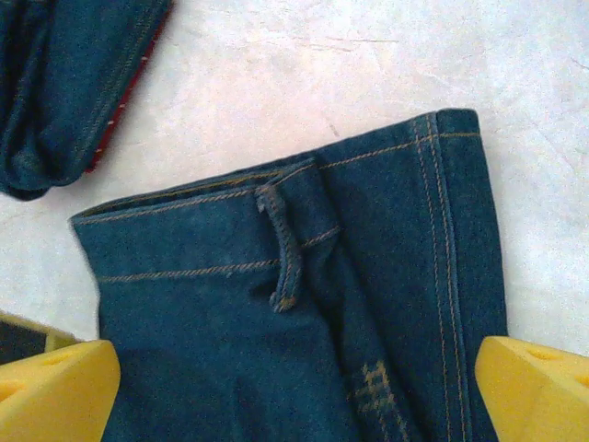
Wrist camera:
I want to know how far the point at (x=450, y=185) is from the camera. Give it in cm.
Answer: 17.2 centimetres
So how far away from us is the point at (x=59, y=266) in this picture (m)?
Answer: 0.336 metres
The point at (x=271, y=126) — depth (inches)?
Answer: 9.5 inches
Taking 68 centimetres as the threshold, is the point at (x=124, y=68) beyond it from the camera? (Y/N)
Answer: N
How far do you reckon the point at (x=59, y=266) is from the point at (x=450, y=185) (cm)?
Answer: 34.1 centimetres
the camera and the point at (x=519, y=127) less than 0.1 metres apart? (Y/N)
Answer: N
